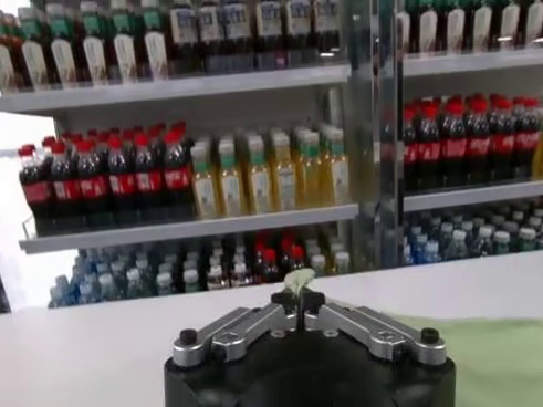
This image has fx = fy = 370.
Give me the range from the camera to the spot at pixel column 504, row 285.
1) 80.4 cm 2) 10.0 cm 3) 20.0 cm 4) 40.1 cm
4
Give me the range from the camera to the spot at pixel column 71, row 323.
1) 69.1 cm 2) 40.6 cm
2
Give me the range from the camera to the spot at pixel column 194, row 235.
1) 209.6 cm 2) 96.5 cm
2
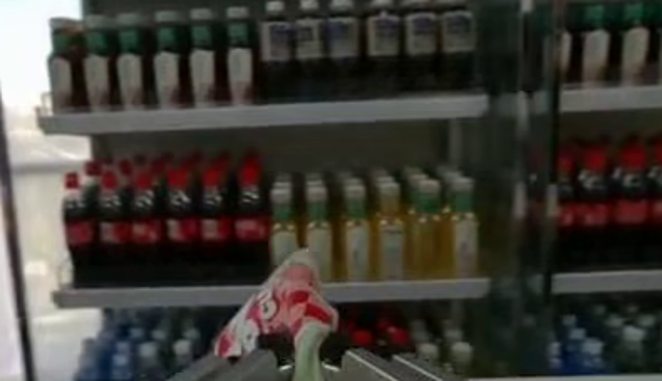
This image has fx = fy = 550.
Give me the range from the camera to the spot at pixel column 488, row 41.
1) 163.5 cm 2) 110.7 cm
2
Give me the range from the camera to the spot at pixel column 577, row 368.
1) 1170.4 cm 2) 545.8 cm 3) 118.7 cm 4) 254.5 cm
3
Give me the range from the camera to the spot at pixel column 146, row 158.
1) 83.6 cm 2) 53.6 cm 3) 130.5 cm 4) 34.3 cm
3
